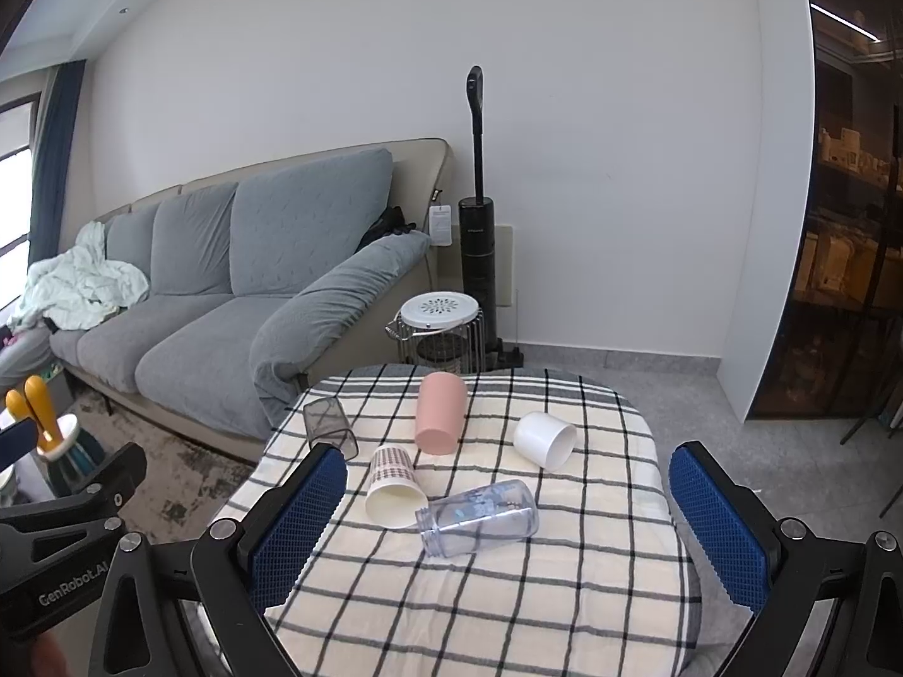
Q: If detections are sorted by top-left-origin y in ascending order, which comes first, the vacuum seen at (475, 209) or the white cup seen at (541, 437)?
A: The vacuum.
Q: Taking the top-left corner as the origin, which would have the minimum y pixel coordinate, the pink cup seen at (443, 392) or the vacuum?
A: The vacuum.
